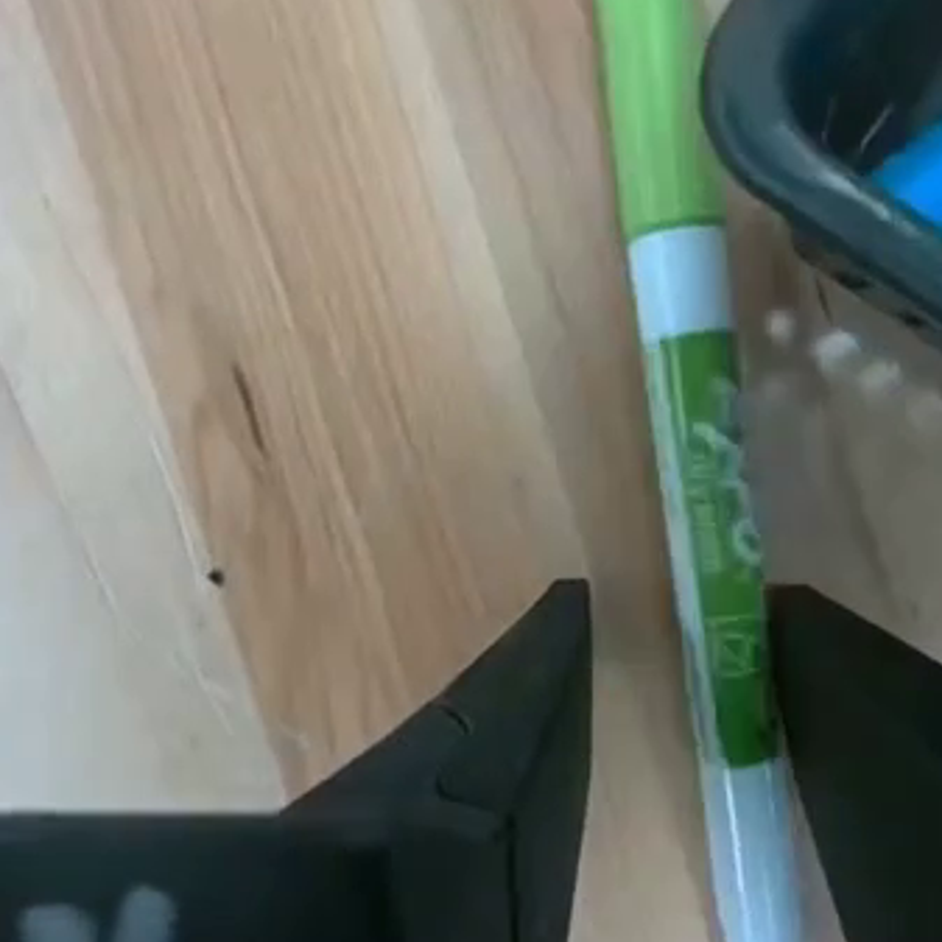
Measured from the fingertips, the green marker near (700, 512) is 1.7 cm away.
